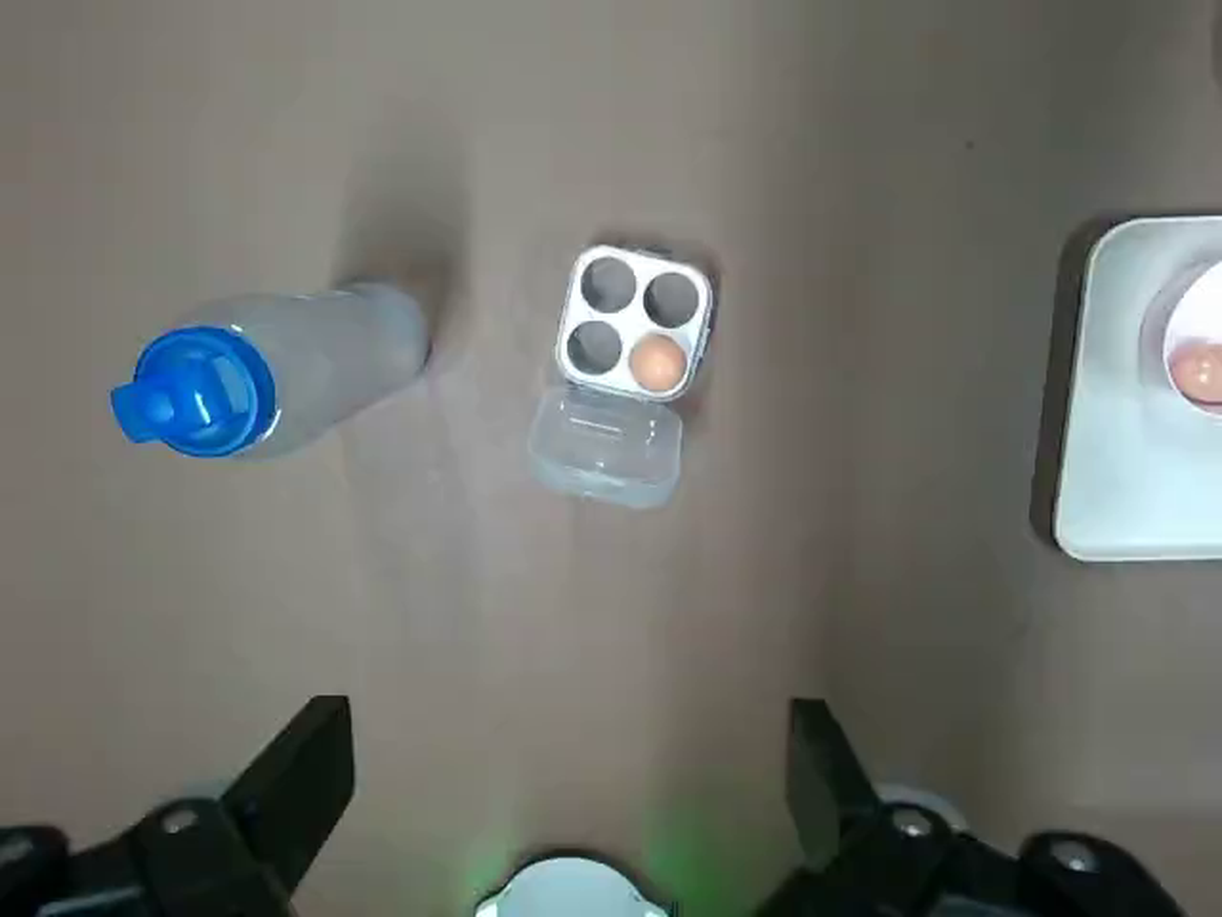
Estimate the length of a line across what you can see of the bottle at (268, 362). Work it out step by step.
Actual size ≈ 8.6 cm
Edge pixels: (261, 297), (279, 454)
Size in the image = √((279 − 261)² + (454 − 297)²) = 158 px
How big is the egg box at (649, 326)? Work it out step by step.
Actual size ≈ 10.9 cm
Edge pixels: (563, 308), (707, 339)
Size in the image = √((707 − 563)² + (339 − 308)²) = 147 px
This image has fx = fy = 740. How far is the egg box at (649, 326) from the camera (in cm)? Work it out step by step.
Distance from the camera = focal length × actual size / size in the image = 740 × 10.9 / 147 = 54.9 cm
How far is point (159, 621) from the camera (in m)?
0.661
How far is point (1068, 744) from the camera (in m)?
0.663
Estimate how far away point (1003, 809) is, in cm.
68.4
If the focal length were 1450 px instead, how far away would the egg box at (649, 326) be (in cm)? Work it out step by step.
Distance from the camera = focal length × actual size / size in the image = 1450 × 10.9 / 147 = 107.5 cm
